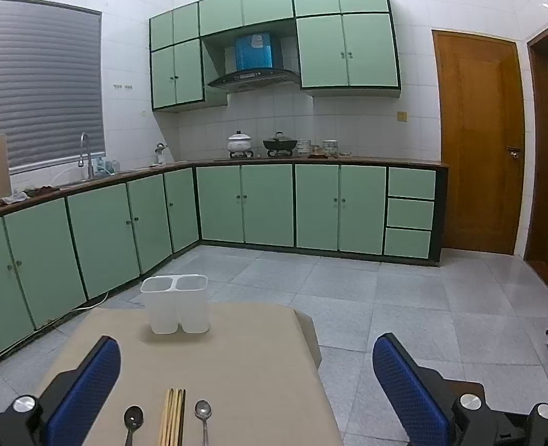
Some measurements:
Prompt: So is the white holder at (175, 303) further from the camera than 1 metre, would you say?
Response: no

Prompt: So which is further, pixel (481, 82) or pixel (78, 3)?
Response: pixel (481, 82)

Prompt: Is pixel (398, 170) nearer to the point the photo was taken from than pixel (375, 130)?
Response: yes

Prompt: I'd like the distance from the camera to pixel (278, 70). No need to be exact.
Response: 2.4 metres

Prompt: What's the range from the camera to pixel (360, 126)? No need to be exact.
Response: 2.7 metres

